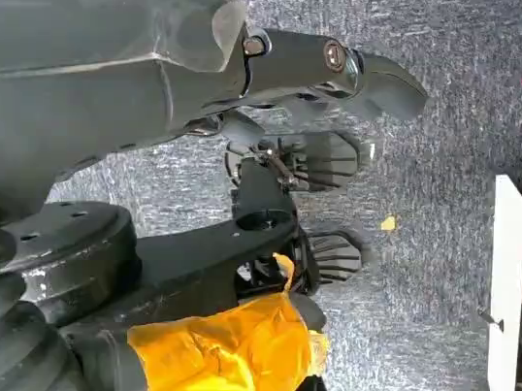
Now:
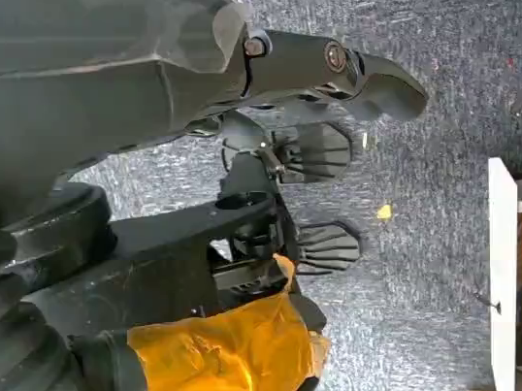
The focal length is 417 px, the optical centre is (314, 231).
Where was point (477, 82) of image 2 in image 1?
[489, 99]
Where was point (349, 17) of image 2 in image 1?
[363, 27]
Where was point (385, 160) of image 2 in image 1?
[392, 172]
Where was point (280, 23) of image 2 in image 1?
[292, 29]
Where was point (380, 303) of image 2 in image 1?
[379, 314]
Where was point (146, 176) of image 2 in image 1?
[145, 176]
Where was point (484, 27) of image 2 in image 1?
[499, 45]
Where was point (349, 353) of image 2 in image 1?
[345, 363]
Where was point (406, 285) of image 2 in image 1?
[406, 297]
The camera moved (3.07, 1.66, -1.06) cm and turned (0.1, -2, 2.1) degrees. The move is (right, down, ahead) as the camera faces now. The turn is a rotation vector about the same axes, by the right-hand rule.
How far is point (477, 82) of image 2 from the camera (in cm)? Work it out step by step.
Same point in image 1: (489, 99)
Lens distortion: small
With the camera's turn undone = (489, 99) rotated by (-0.1, 2, -2.1) degrees = (501, 91)
Shift in x = 501 - 477 = 24 px
Pixels from centre = 501 - 314 = 187 px
Depth = (focal length * move right - pixels from centre * move ahead) / shift = (417 * 3.07 - 187 * (-1.06)) / 24 = (1280.19 - (-198.22)) / 24 = 1478.41 / 24 = 61.6 cm
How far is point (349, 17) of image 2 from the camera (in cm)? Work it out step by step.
Same point in image 1: (363, 27)
Lens distortion: small
With the camera's turn undone = (363, 27) rotated by (-0.1, 2, -2.1) degrees = (370, 25)
Shift in x = 370 - 349 = 21 px
Pixels from centre = 370 - 314 = 56 px
Depth = (focal length * move right - pixels from centre * move ahead) / shift = (417 * 3.07 - 56 * (-1.06)) / 21 = (1280.19 - (-59.36)) / 21 = 1339.55 / 21 = 63.8 cm
